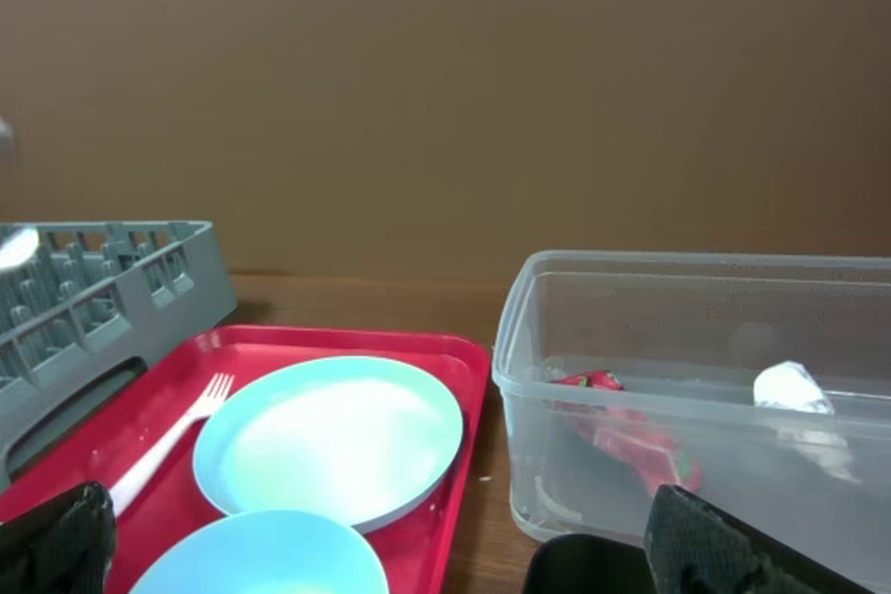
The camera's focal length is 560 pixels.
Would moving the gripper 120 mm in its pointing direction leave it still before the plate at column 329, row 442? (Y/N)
Y.
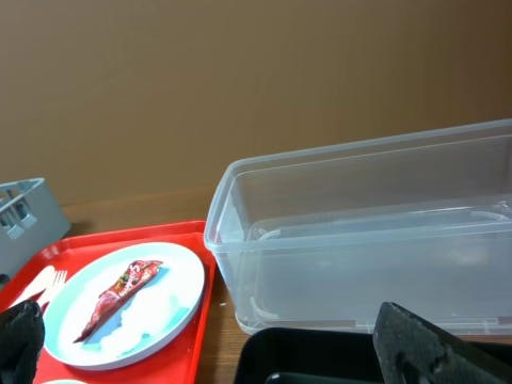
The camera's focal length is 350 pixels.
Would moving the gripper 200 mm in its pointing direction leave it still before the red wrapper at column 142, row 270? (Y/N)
Y.
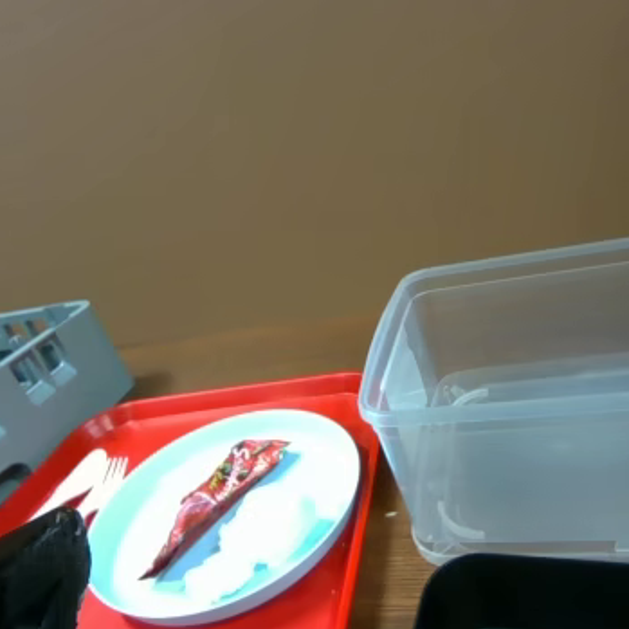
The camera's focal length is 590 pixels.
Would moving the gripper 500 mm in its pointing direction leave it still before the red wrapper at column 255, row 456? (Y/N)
N.
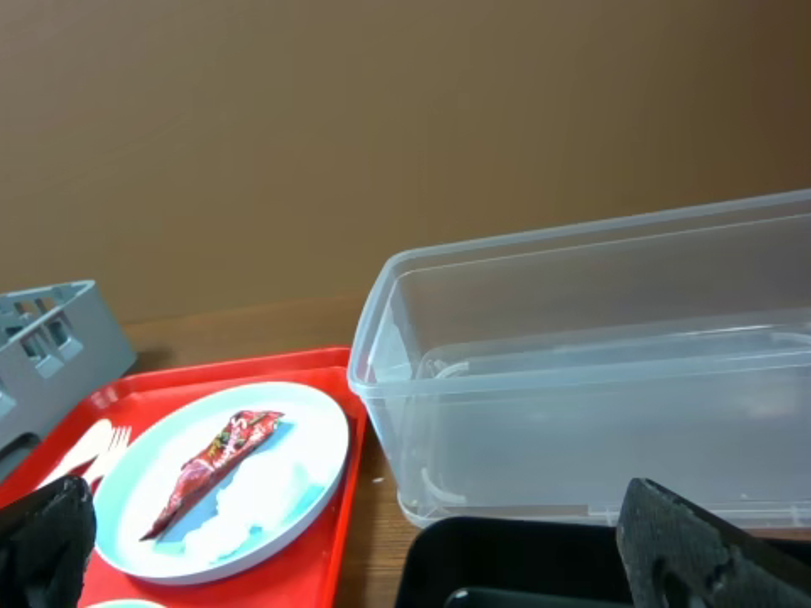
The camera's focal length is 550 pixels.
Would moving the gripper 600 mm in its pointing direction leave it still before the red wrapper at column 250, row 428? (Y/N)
N.
